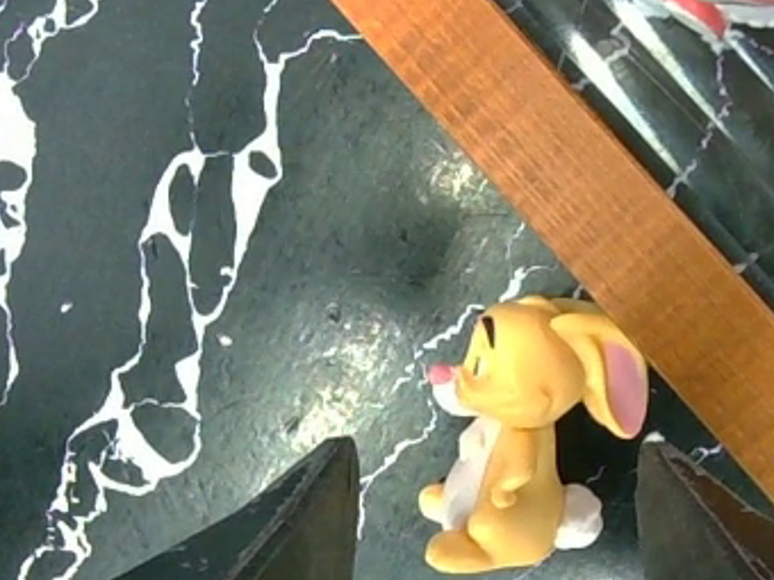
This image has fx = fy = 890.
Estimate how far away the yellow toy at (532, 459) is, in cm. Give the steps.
Real size: about 4.8 cm
Edges: (525, 564), (544, 299)
Size in pixels = sqrt((544 - 525)^2 + (564 - 299)^2) = 266 px
Depth = focal length * real size / size in pixels = 890 * 4.8 / 266 = 16.1 cm
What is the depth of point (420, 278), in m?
0.177
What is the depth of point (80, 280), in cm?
19.4
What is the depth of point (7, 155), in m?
0.194
